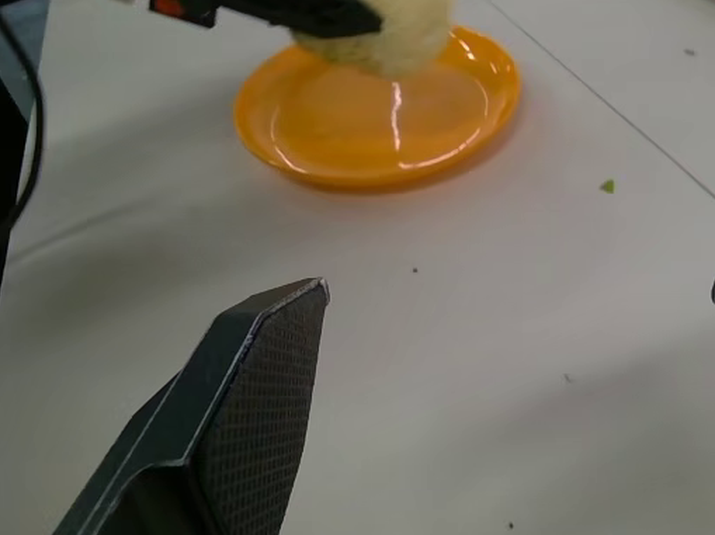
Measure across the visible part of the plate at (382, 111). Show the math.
Actual span ≈ 18.8 cm
Edge pixels: (237, 129), (519, 95)
Span in the image = √((519 - 237)² + (129 - 95)²) = 284 px
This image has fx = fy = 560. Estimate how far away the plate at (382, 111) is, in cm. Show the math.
Distance = focal length · actual span / span in the image = 560 · 18.8 / 284 = 37.1 cm
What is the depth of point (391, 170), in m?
0.334
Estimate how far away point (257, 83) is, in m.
0.403
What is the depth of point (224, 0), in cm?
27.0
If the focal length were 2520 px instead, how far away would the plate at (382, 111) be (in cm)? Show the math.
Distance = focal length · actual span / span in the image = 2520 · 18.8 / 284 = 166.8 cm
